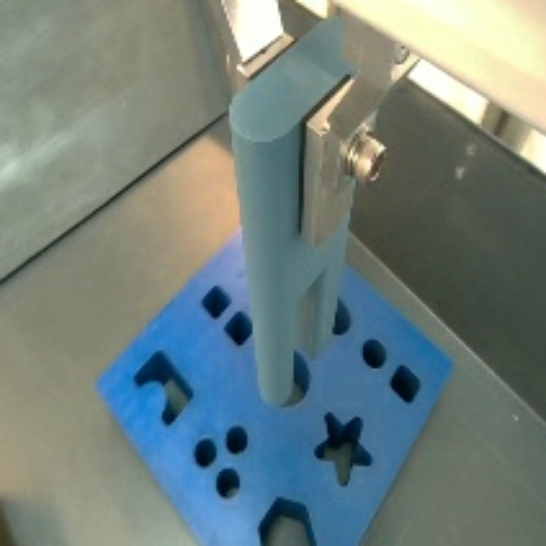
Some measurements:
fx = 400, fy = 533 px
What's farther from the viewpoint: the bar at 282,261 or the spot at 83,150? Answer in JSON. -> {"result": "spot at 83,150"}
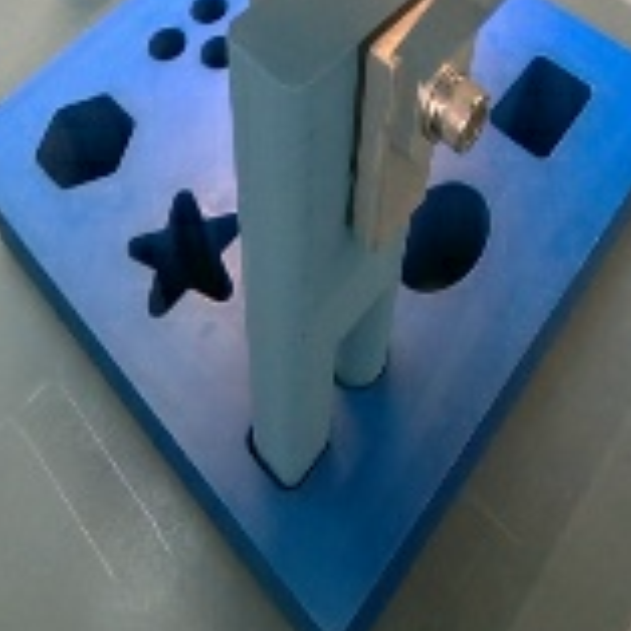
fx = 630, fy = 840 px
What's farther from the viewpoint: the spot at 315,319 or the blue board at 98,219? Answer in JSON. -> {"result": "blue board at 98,219"}
